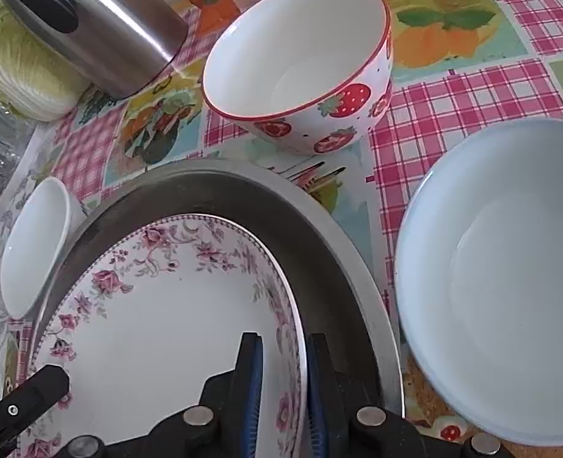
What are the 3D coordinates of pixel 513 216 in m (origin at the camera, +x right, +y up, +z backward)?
(0.094, 0.006, -0.131)

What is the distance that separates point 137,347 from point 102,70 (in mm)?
309

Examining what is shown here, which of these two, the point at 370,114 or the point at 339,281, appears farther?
the point at 370,114

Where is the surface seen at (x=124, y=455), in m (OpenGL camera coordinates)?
(-0.035, -0.051, -0.068)

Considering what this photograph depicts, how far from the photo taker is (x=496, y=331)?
12.4 centimetres

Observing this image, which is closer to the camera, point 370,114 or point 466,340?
point 466,340

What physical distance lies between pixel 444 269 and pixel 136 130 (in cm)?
30.7

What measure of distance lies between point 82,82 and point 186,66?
0.644ft

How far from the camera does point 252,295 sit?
0.159 m

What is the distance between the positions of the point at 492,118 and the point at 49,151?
0.521 m

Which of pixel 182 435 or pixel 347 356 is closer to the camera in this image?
pixel 182 435

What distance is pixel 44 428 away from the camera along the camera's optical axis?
16.4cm

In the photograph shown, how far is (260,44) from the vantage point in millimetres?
225

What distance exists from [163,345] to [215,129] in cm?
16.7

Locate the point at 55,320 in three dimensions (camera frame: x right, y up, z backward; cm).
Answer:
(-13.7, -5.4, -19.3)

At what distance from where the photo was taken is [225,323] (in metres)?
0.167

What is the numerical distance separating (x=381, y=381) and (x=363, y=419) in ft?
0.098

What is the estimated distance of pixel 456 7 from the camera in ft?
0.708

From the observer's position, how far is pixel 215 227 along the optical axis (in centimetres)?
16.5

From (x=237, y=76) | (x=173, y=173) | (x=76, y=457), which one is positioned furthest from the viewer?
(x=237, y=76)

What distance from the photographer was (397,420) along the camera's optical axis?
0.074 metres

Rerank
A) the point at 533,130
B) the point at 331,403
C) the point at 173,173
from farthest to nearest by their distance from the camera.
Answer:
the point at 173,173, the point at 533,130, the point at 331,403

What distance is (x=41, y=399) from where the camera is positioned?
146mm
